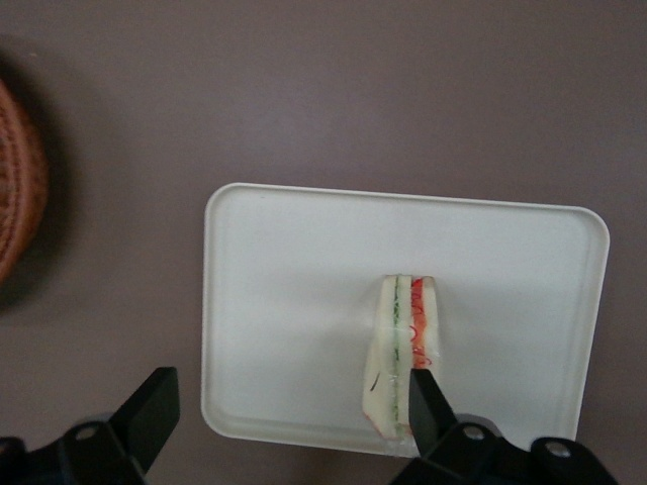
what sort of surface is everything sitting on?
a plain, brownish-grey flat surface

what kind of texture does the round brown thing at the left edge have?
a woven texture

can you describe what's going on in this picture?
a wrapped sandwich with green and red filling sits on a white rectangular tray, seen from above. two black gripper fingers reach in from the bottom, with one overlapping the sandwich. part of a brown woven basket shows at the left edge.

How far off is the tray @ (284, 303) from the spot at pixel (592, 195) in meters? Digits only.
0.306

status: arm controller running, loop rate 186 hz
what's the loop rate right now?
the loop rate is 186 hz.

